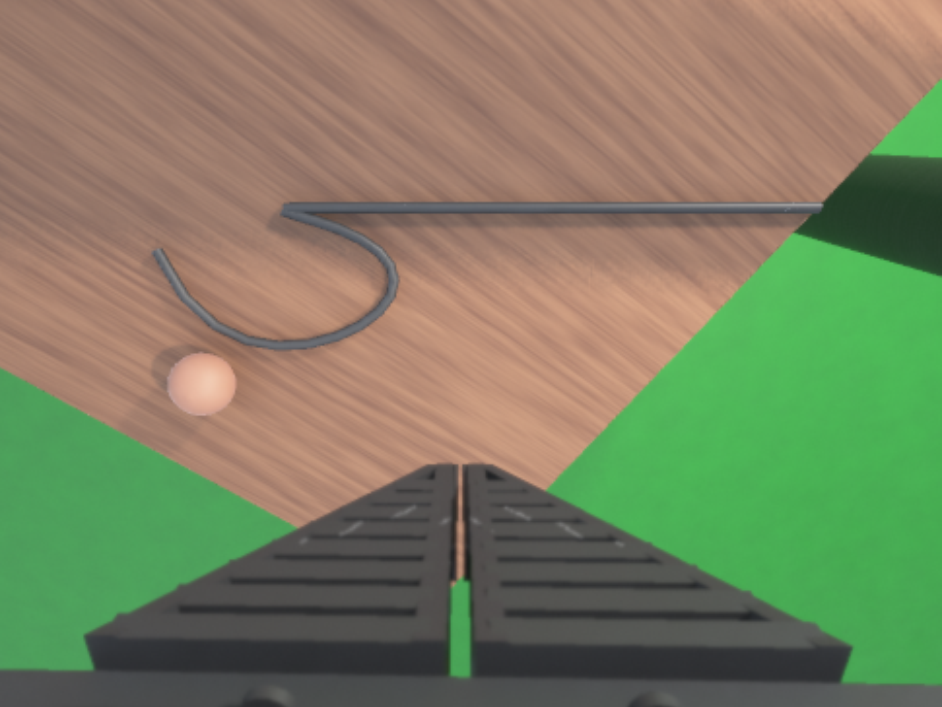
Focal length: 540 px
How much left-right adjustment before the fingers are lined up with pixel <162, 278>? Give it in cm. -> Left 18.6 centimetres.
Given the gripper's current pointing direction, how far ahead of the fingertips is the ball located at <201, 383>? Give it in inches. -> 8.2 inches.
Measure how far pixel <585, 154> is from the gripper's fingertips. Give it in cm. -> 25.7 centimetres.
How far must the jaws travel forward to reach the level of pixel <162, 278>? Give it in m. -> 0.241 metres.
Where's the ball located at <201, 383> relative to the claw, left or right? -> Left.
